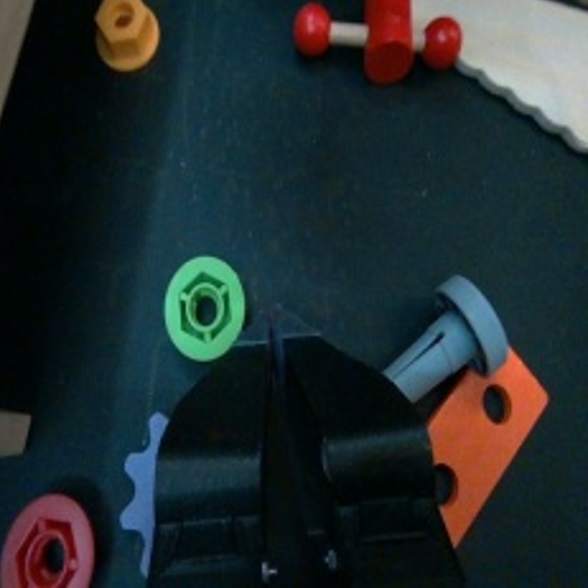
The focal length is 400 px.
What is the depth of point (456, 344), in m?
0.157
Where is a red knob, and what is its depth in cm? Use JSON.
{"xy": [311, 24], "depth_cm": 20.5}
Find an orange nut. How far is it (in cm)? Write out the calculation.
Position in the image: (136, 42)
Endpoints: (98, 30), (159, 30)
Size in pixels = 159 - 98 = 61 px
Physical size: about 3.1 cm
Depth = focal length * physical size / size in pixels = 400 * 3.1 / 61 = 20.3 cm
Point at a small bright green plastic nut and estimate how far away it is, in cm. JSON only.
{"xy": [204, 301], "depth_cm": 18.4}
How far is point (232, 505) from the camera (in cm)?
7.0
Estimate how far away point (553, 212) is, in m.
0.197
